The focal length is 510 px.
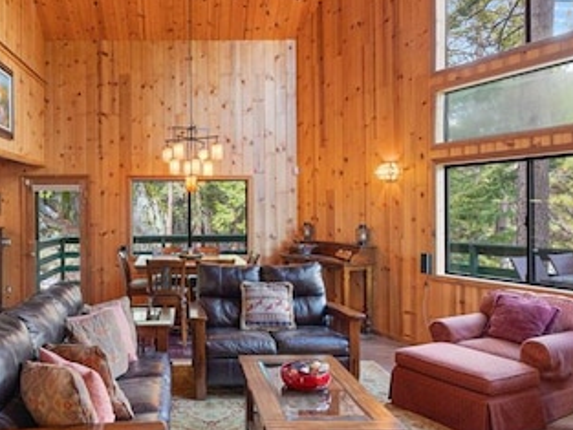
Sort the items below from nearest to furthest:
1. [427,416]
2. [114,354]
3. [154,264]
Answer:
[114,354] < [427,416] < [154,264]

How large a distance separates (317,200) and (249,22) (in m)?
2.84

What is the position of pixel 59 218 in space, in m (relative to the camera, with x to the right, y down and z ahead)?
(-3.60, 0.06, 7.48)

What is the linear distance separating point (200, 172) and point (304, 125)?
260cm

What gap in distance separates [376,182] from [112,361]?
4402 millimetres

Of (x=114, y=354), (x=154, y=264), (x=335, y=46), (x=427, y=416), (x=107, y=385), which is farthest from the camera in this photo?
(x=335, y=46)

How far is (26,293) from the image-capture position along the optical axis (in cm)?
700

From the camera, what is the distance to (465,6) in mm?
5609

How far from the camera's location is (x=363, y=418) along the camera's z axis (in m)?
2.54

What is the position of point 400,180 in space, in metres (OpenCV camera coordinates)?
(1.23, -0.40, 6.20)

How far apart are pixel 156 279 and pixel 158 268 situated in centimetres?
32

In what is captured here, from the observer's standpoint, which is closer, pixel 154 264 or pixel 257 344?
pixel 257 344

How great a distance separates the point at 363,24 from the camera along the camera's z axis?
264 inches

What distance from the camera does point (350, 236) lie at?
275 inches

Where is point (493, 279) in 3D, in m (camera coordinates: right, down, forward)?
(1.86, 0.60, 5.25)

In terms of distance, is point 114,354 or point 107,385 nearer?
point 107,385

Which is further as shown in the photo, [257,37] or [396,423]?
[257,37]

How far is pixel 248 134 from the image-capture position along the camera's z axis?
7.85m

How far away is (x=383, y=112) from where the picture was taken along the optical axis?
6.39m

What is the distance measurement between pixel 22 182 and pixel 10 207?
432 millimetres

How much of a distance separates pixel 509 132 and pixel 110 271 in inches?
214

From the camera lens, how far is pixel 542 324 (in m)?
4.08

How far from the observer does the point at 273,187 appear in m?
7.94
